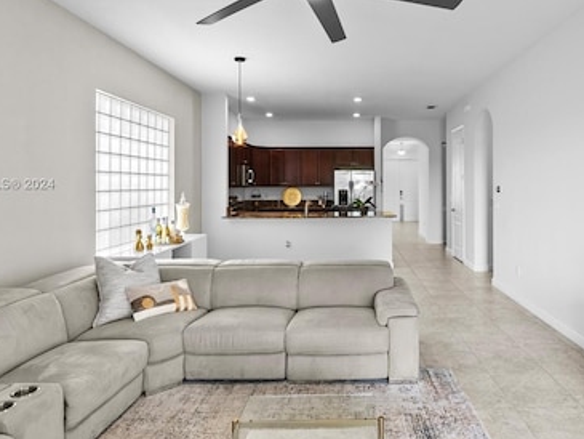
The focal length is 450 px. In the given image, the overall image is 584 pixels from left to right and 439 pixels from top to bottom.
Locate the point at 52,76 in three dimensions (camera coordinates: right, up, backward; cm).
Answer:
(-184, 114, -378)

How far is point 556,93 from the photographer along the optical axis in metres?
3.79

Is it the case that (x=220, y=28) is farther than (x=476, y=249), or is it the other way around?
(x=476, y=249)

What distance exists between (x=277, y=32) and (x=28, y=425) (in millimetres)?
3362

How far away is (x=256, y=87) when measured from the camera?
643 cm

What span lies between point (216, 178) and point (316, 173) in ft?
9.31

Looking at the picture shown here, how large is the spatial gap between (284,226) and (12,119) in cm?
382

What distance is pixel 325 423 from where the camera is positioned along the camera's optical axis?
2.06 m

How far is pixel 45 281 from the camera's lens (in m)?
3.50

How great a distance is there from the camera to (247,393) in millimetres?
3243

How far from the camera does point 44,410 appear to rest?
229 centimetres

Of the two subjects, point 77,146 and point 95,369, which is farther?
point 77,146

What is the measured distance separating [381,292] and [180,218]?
3.20 meters

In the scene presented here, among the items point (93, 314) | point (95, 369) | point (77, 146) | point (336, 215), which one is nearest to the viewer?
point (95, 369)

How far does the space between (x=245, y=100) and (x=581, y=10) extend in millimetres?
5283

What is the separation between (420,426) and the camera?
2.62 meters

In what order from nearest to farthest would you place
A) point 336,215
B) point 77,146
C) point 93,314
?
1. point 93,314
2. point 77,146
3. point 336,215

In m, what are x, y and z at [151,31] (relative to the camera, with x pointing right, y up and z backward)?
(-1.26, 1.74, -4.23)

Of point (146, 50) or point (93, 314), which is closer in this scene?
point (93, 314)

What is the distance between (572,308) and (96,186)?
4526mm

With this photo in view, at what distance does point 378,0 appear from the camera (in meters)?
3.27

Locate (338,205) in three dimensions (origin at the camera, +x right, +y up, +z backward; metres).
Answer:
(0.93, 0.28, -8.47)

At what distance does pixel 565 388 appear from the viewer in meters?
2.94
